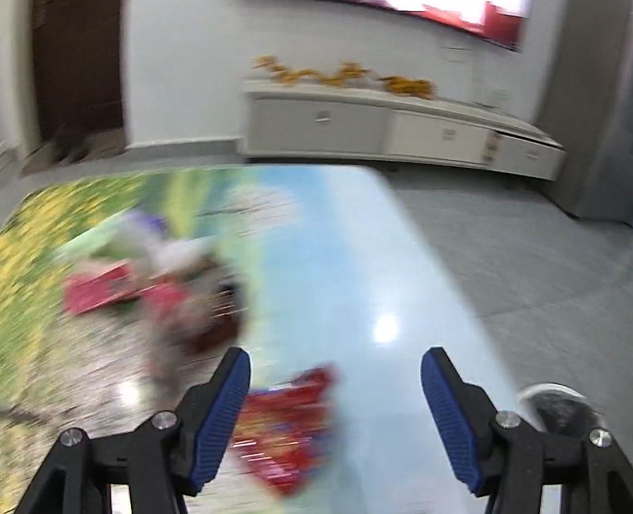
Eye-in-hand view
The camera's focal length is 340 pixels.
(1) What's the as-the-crow-flies distance from the spot at (480,342) to the spot at (514,205) in m?
Solution: 1.68
(2) the depth at the spot at (203,78) in m?
Solution: 1.36
(3) How far is the spot at (607,209) to the spot at (203,78) in m?
Solution: 2.53
(4) Which lies at a shorter distance from the camera: the spot at (607,209) or the spot at (225,290)?
Solution: spot at (225,290)
(5) How far into the scene is the spot at (615,368), counting from the camera in m?
Solution: 0.77
(6) Which of the spot at (514,205) or the spot at (145,106) is the shorter distance from the camera?
Solution: spot at (145,106)
(7) Tell me the distance from the camera to the spot at (480,342). [m]
Solution: 0.27
